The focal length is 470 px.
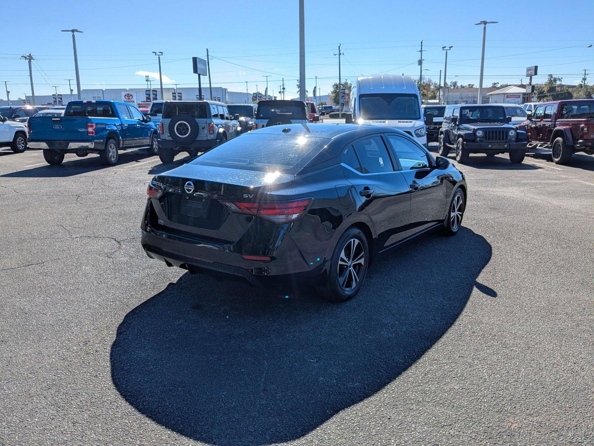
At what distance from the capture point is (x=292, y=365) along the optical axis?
10.6 ft

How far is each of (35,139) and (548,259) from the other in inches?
522

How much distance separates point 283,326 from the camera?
382 cm

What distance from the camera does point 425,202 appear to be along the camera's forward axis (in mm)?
5492

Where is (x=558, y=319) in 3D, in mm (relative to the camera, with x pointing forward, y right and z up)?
(3934, 2189, -806)

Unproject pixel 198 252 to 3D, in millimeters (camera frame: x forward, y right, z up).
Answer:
(3764, -786, -233)

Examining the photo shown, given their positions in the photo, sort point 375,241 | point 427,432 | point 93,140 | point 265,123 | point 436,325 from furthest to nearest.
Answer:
1. point 265,123
2. point 93,140
3. point 375,241
4. point 436,325
5. point 427,432

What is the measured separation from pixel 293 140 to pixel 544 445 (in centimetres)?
318

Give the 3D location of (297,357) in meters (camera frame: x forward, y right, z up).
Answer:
(3.34, 0.00, -0.95)

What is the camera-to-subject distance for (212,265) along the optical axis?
3721mm

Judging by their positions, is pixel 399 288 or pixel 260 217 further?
pixel 399 288

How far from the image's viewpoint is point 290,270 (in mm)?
3643

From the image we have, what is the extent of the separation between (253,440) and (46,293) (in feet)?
9.59

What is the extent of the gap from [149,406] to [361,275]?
2287 mm

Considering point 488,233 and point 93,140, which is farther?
point 93,140

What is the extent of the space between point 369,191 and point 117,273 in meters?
2.76

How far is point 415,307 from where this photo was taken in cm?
416

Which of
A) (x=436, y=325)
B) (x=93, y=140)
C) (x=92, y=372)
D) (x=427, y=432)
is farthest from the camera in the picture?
(x=93, y=140)

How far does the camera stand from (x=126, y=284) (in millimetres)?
4660

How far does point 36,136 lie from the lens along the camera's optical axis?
13.2 m

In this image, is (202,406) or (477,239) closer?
(202,406)

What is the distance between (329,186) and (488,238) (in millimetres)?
3377

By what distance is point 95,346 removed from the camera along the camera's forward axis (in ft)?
11.4
